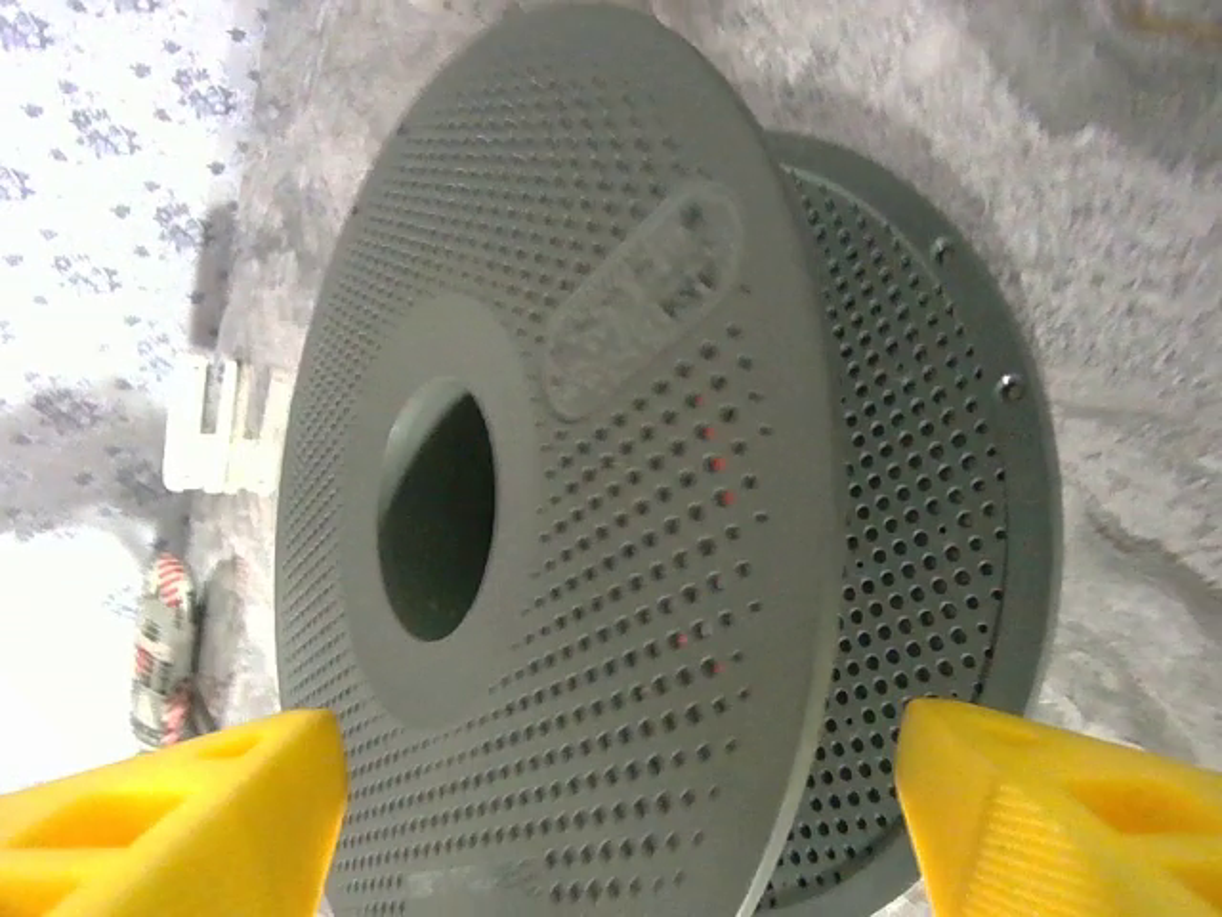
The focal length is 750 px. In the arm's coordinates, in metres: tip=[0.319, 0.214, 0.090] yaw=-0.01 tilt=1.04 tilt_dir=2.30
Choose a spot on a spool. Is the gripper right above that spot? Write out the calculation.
Spool: at (632, 478)
Where the gripper would land: (649, 738)
Error right in the image ~ -0.001 m
Error up in the image ~ 0.034 m
Image right, in the arm's axes = (cos(yaw), sin(yaw)) = (cos(-0.01), sin(-0.01)) = (1.000, -0.010)
Image up, in the arm's axes = (-sin(yaw), cos(yaw)) = (0.010, 1.000)
Move = error right * image right + error up * image up = -0.001 * (1.000, -0.010) + 0.034 * (0.010, 1.000) = (-0.001, 0.034) m
Goal = tip + move = (0.319, 0.214) + (-0.001, 0.034) = (0.318, 0.248) m
Length of the move = sqrt((-0.001)**2 + 0.034**2) = 0.034 m
Lined up (within 0.02 m)? 0.034 >= 0.02, so no
